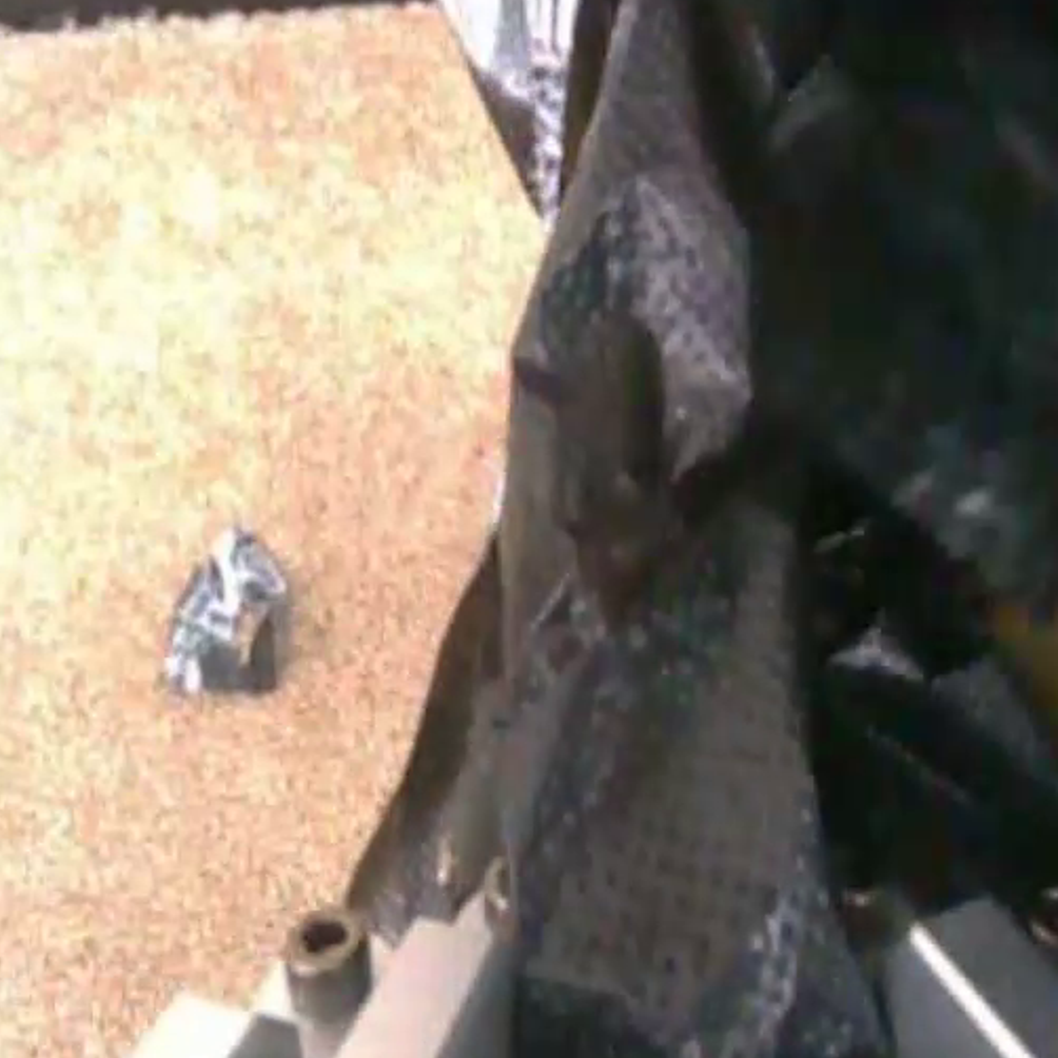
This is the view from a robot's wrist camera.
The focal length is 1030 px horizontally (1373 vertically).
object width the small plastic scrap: 4 centimetres.
